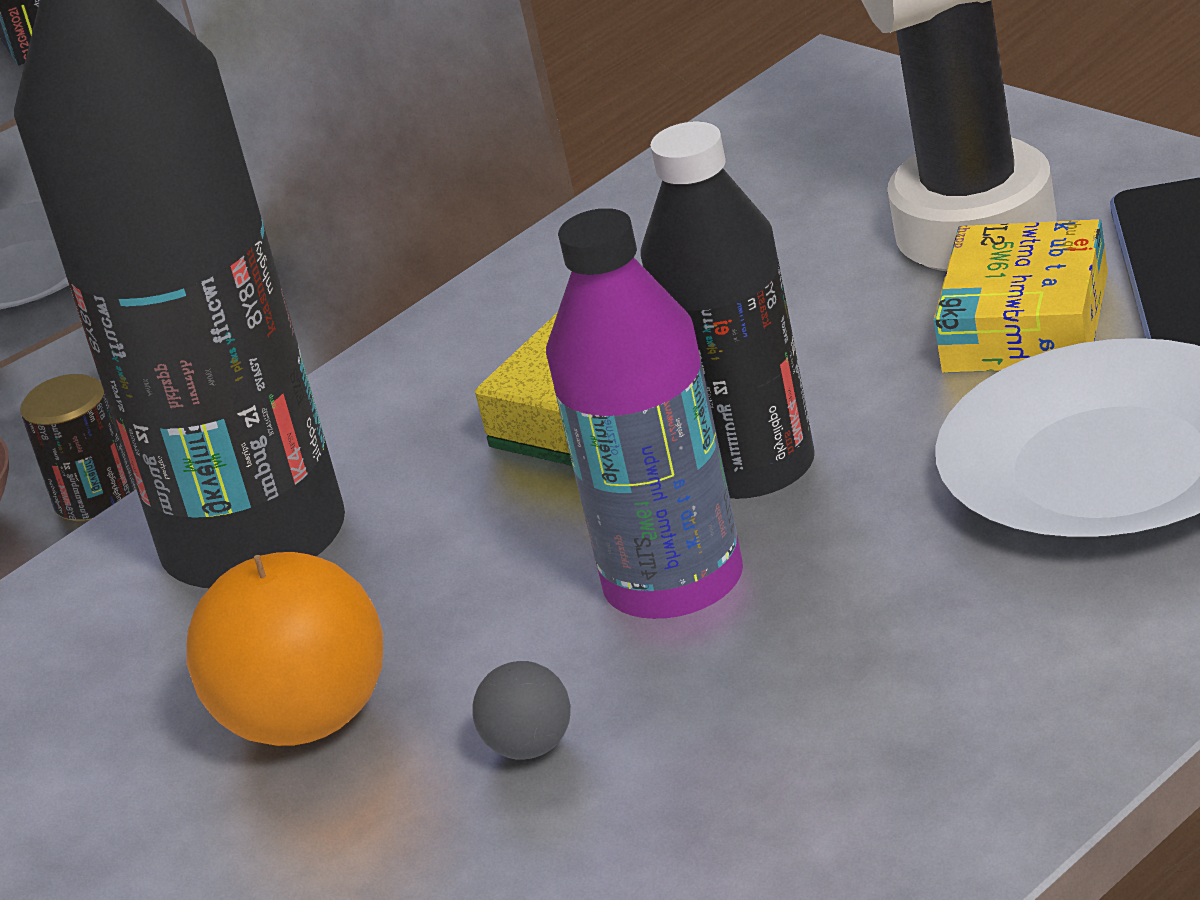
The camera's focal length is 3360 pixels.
Verify: width of the bottle at (639, 428) > 0.02 metres? -> Yes.
Could you tell me whether the ball would fit into a gap 0.02 metres wide? -> No.
How long is the bottle at (639, 428) in reality in m? No need to be exact. -> Around 0.2 metres.
